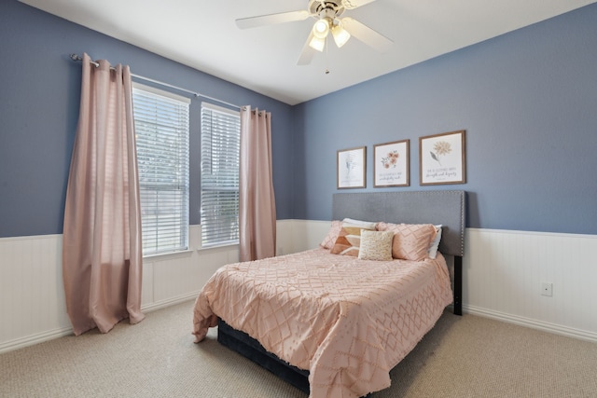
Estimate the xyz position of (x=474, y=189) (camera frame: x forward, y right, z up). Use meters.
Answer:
(2.81, 1.74, 0.09)

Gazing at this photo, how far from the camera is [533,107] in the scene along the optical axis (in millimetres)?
2508

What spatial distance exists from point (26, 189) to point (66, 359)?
4.32 feet

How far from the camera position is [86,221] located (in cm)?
244

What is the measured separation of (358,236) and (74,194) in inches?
103

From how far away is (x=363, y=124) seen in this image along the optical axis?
3652 mm

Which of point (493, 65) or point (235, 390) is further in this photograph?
point (493, 65)

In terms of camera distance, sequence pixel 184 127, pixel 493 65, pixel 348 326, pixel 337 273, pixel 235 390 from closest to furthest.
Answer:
pixel 348 326
pixel 235 390
pixel 337 273
pixel 493 65
pixel 184 127

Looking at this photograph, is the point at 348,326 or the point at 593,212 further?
the point at 593,212

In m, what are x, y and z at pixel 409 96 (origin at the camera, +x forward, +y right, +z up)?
(3.25, 1.26, 1.17)

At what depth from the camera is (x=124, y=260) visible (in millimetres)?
2662

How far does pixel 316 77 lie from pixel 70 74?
246 centimetres

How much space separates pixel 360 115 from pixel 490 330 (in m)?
2.67

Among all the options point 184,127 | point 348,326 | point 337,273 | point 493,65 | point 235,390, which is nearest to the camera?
point 348,326

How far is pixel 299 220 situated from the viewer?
437 cm

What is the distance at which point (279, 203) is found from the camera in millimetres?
4242

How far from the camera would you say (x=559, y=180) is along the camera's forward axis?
2.39m

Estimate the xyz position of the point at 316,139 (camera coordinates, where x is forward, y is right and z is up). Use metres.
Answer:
(4.16, 0.27, 0.87)

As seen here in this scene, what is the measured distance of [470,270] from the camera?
9.31 ft

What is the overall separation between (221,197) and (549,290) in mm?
3410

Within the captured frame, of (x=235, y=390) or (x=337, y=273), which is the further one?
(x=337, y=273)

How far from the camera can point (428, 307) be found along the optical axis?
7.09ft

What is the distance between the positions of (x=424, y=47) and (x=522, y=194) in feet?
5.48
